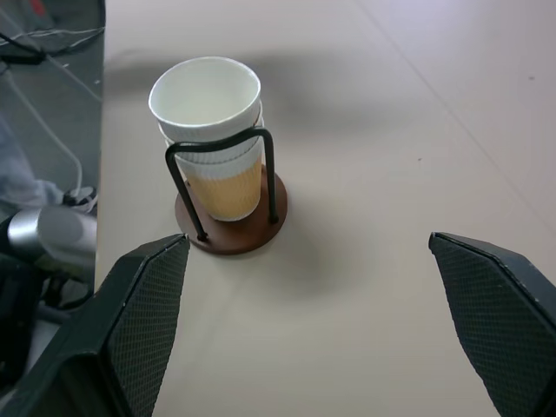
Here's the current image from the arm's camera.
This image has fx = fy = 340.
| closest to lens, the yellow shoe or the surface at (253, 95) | not in the image |
| holder pixel | (230, 229) |
